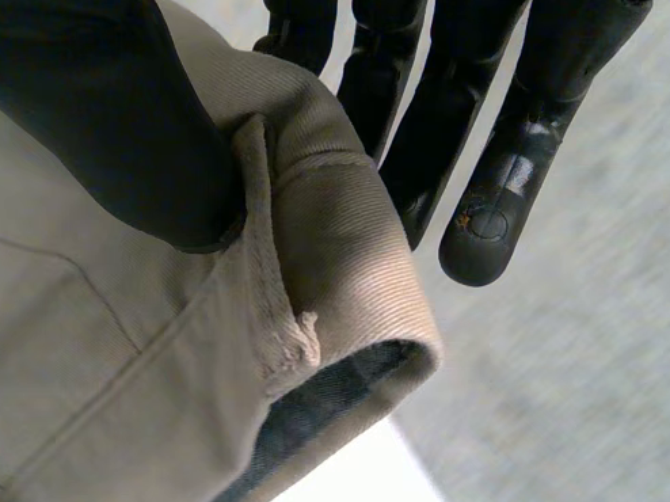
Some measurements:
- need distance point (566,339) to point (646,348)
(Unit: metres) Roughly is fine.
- Approximately 0.08 meters
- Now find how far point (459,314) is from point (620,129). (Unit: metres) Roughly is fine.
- Approximately 0.28 meters
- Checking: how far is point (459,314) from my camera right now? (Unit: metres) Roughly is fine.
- Approximately 0.70 meters
